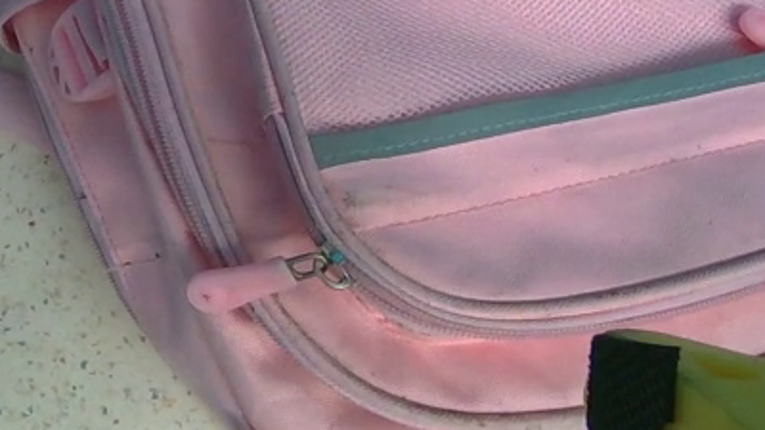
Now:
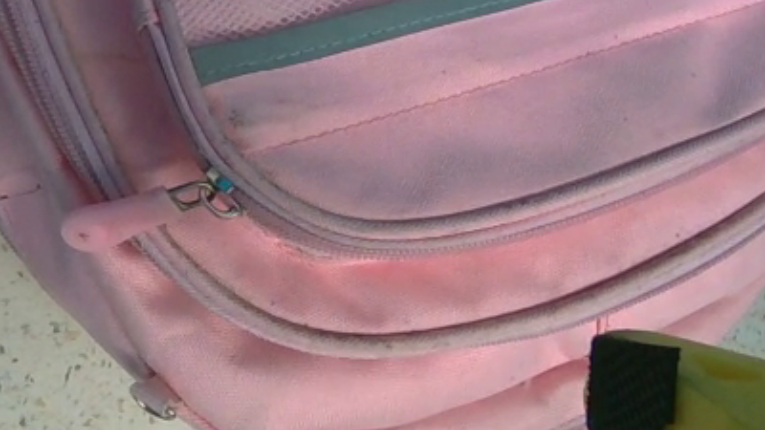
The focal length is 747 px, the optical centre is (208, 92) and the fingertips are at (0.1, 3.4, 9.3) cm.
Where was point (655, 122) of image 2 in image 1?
[740, 228]
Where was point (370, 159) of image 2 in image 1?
[468, 244]
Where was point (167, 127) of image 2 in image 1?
[283, 205]
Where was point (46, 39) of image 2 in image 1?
[179, 123]
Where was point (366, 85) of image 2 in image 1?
[465, 177]
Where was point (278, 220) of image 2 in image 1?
[384, 293]
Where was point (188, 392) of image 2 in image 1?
out of view
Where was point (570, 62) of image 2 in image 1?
[656, 167]
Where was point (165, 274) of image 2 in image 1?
[275, 340]
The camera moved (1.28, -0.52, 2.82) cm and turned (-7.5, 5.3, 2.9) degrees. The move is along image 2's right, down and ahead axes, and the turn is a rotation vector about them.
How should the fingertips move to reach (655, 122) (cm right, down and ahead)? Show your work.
Match in image 1: (740, 228)
Lens distortion: small
Corrected for the turn = (740, 228) rotated by (7.5, -5.3, -2.9) degrees = (640, 100)
Parallax in y = 100 - 122 = -22 px
Pixels from centre = 100 - 92 = 8 px
Depth = (focal length * move down - pixels from centre * move ahead) / parallax = (747 * (-0.52) - 8 * 2.82) / (-22) = (-388.44 - 22.56) / (-22) = -411 / (-22) = 18.7 cm
Right of the camera = (x - centre x) * depth / focal length = (655 - 208) * 18.7 / 747 = 11.2 cm
Down from the camera = (y - centre y) * depth / focal length = (122 - 92) * 18.7 / 747 = 0.8 cm
From the fingertips = (right, down, depth) - fingertips = (11.2, 0.8, 18.7) - (0.1, 3.4, 9.3) = (11.1, -2.6, 9.4) cm
Between the fingers? no
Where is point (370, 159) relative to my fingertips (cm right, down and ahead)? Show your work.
Match in image 1: (468, 244)
Lens distortion: small
Corrected for the turn = (468, 244) rotated by (7.5, -5.3, -2.9) degrees = (394, 131)
Parallax in y = 131 - 159 = -28 px
Pixels from centre = 131 - 92 = 39 px
Depth = (focal length * move down - pixels from centre * move ahead) / parallax = (747 * (-0.52) - 39 * 2.82) / (-28) = (-388.44 - 109.98) / (-28) = -498.42 / (-28) = 17.8 cm
Right of the camera = (x - centre x) * depth / focal length = (370 - 208) * 17.8 / 747 = 3.9 cm
Down from the camera = (y - centre y) * depth / focal length = (159 - 92) * 17.8 / 747 = 1.6 cm
From the fingertips = (right, down, depth) - fingertips = (3.9, 1.6, 17.8) - (0.1, 3.4, 9.3) = (3.8, -1.8, 8.5) cm
Between the fingers? no
